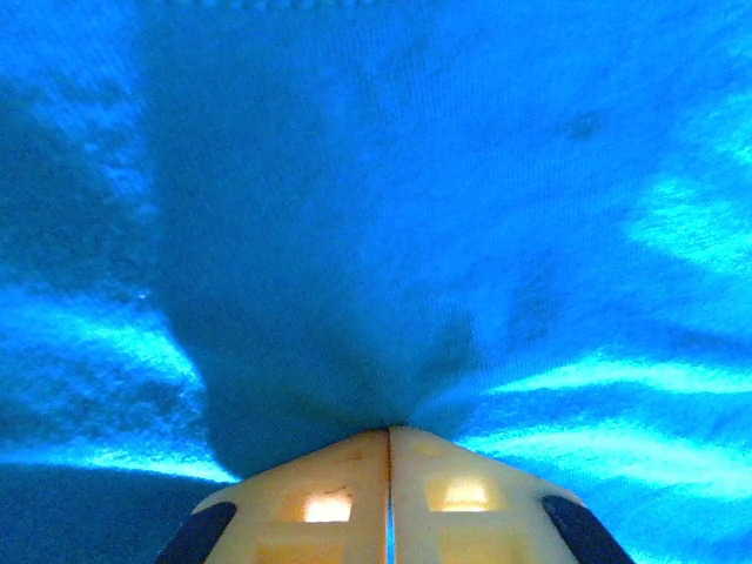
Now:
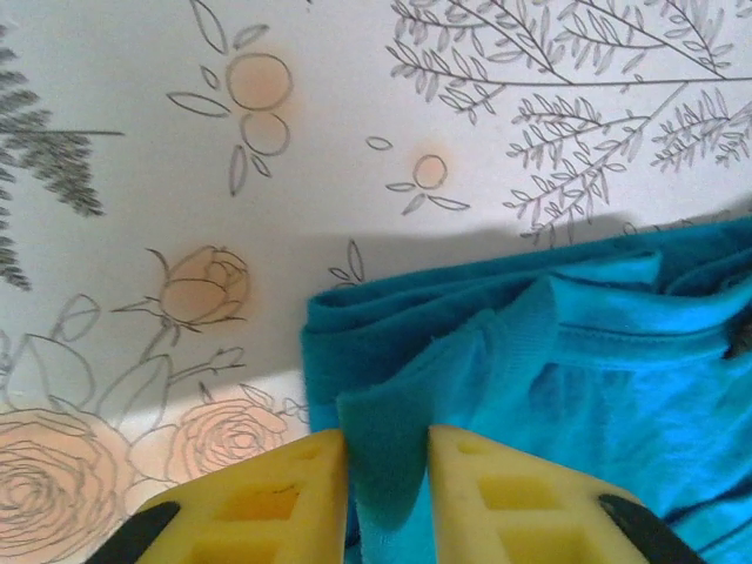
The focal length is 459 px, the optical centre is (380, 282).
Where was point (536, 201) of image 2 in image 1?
out of view
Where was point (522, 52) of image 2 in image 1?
out of view
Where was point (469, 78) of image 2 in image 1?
out of view
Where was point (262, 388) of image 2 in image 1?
out of view
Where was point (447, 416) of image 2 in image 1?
moved
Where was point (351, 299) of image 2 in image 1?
out of view
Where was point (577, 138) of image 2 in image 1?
out of view
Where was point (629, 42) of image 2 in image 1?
out of view
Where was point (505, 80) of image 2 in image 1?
out of view
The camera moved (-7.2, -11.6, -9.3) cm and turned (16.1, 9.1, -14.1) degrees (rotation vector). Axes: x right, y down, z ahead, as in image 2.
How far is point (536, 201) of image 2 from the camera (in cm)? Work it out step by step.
In image 1: out of view, so can't triangulate
Depth by eye ≈ 12.3 cm
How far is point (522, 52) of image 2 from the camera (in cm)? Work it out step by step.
In image 1: out of view, so can't triangulate
Depth by eye ≈ 11.1 cm
